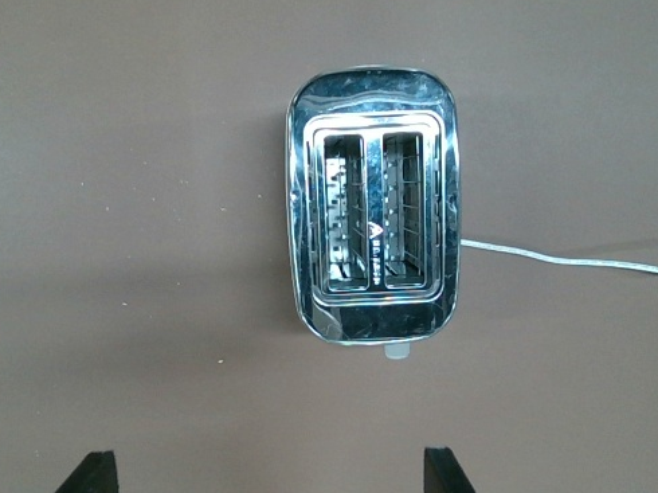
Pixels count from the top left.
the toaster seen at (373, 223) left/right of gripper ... Right.
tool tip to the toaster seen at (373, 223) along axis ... 12.3 in.
